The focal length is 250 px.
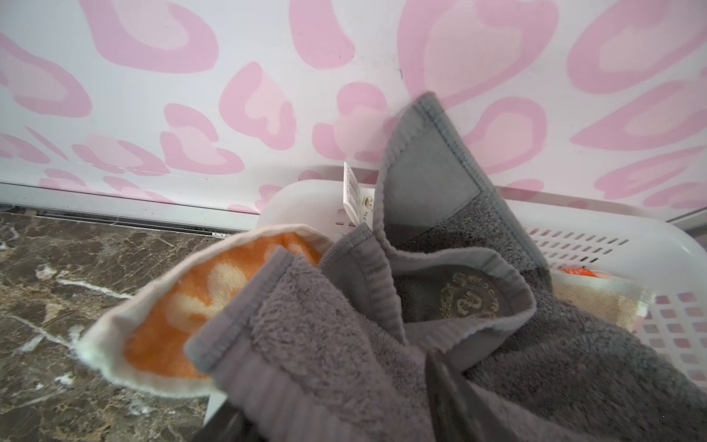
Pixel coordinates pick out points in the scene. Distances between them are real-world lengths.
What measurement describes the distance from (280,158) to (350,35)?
109 mm

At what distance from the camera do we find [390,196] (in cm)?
17.1

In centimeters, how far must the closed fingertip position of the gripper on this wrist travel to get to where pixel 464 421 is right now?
4.6

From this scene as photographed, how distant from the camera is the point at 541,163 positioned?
19.4 cm

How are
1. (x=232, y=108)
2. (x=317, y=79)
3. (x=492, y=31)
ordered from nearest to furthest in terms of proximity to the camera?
(x=492, y=31) → (x=317, y=79) → (x=232, y=108)

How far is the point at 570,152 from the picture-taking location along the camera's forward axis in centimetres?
18.2

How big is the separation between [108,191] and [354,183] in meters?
0.282

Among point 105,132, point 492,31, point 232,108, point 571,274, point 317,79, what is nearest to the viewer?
point 492,31

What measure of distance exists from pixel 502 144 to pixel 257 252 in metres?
0.180

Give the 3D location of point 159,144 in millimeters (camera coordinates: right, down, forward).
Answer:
(-157, -59, 203)

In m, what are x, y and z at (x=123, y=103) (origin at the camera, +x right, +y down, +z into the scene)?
(-0.157, -0.076, 0.170)

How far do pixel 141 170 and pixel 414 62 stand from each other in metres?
0.256

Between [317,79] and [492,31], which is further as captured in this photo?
[317,79]

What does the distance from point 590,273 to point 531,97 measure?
190 millimetres

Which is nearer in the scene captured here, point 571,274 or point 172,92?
point 172,92

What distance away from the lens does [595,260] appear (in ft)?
0.775

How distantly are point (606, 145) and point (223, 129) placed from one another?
0.276m

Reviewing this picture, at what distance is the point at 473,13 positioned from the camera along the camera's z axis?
115 millimetres

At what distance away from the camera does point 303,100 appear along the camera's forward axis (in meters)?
0.160

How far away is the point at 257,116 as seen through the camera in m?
0.173

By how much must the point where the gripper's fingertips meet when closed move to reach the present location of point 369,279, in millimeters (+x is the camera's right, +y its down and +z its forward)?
(12, -18, 56)

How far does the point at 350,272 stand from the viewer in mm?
155

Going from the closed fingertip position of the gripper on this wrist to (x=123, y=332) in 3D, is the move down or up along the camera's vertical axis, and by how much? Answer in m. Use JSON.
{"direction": "up", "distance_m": 0.017}

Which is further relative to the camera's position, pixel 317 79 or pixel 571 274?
pixel 571 274

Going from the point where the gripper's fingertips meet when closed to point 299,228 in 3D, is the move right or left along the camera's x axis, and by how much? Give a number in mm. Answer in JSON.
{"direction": "left", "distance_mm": 31}

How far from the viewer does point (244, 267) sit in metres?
0.121

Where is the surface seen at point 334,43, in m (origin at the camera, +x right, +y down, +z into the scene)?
(-0.009, -0.088, 0.130)
